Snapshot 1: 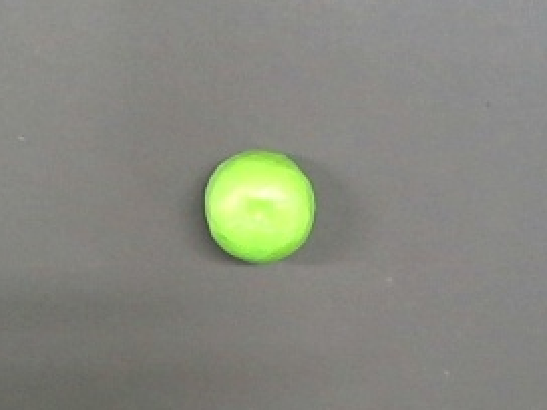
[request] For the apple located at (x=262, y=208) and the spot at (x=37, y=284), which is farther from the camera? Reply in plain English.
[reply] The spot at (x=37, y=284) is more distant.
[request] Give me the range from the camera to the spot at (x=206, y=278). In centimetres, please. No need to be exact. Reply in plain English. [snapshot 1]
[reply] About 59 centimetres from the camera.
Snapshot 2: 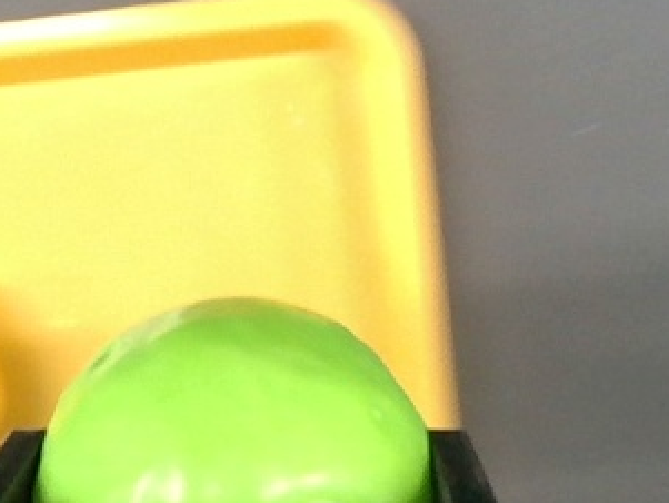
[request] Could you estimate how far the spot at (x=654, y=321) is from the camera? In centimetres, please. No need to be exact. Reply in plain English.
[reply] Looks like 40 centimetres.
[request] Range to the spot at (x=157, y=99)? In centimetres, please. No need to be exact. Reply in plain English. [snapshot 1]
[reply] Roughly 57 centimetres.
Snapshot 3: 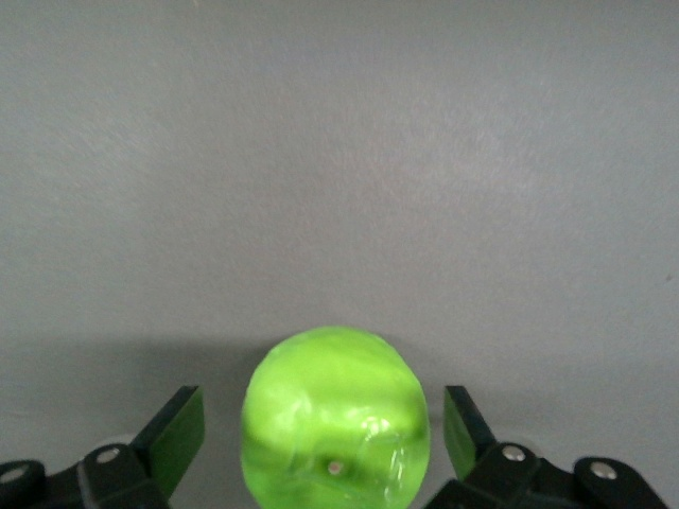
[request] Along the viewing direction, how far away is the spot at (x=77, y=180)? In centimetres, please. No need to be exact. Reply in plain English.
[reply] Somewhere near 20 centimetres.
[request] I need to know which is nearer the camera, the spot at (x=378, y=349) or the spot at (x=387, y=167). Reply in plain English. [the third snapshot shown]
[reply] The spot at (x=378, y=349) is closest.
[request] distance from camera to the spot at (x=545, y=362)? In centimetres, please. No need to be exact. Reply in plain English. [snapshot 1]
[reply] Its depth is about 60 centimetres.
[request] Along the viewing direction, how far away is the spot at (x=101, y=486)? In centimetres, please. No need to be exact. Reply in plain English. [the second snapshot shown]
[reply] Looks like 14 centimetres.
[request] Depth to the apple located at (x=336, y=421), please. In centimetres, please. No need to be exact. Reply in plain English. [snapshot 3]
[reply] 13 centimetres or so.
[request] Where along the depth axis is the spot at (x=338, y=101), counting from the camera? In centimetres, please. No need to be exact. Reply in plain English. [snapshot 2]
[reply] About 37 centimetres.
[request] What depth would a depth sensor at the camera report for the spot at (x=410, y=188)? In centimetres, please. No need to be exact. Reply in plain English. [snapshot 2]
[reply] Maybe 36 centimetres.
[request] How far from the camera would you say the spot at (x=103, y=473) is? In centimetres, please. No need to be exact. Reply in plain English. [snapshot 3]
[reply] Looks like 10 centimetres.
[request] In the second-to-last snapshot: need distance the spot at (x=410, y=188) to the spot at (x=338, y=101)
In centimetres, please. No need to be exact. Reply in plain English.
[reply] Best guess: 5 centimetres.
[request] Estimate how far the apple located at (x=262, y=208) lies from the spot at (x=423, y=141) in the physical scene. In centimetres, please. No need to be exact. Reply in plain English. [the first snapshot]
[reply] They're about 14 centimetres apart.
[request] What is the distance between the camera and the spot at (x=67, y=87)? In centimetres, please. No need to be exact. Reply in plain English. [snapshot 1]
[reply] 57 centimetres from the camera.
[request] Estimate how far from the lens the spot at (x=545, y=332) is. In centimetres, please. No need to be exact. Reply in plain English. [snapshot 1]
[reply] Roughly 60 centimetres from the viewpoint.
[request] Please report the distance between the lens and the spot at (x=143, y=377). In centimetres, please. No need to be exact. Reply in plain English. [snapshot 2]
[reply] The depth is 14 centimetres.
